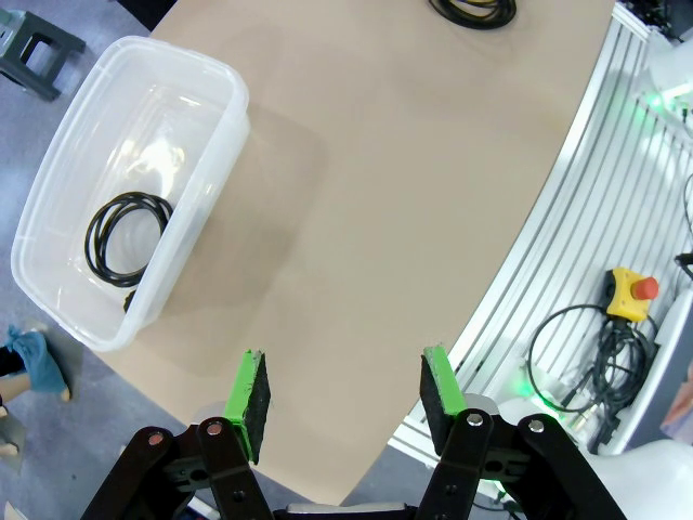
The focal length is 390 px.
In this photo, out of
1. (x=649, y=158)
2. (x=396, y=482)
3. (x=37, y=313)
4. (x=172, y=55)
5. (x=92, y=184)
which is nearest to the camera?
(x=172, y=55)

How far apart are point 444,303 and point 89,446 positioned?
174.5 cm

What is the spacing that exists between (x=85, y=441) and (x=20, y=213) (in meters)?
1.113

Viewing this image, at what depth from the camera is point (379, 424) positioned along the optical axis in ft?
1.523

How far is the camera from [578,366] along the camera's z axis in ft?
1.973

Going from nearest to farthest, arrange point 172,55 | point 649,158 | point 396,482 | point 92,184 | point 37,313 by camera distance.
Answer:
point 172,55 < point 92,184 < point 649,158 < point 396,482 < point 37,313

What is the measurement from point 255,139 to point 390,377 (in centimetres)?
34.0

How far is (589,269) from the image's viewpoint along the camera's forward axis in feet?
1.971

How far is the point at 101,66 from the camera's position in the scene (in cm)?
35.9

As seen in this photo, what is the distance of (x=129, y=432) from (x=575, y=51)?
6.061 ft

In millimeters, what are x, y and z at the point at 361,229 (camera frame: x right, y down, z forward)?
(18, -46, 464)

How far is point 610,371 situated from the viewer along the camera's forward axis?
0.595 metres

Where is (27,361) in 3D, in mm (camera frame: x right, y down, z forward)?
(-1328, 391, 1222)

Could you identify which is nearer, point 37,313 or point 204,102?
point 204,102

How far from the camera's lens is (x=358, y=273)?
465 millimetres

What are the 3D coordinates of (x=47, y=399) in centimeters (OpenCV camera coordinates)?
(-139.6, 61.5, 138.5)

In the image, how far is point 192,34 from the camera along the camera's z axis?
0.471m

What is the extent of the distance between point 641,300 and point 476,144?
38.9 centimetres

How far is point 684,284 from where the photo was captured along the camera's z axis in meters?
0.583

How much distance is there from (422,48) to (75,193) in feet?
1.638

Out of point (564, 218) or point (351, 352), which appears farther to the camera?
point (564, 218)

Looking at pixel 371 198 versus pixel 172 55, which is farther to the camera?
pixel 371 198

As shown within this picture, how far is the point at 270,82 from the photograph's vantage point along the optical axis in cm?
46.8
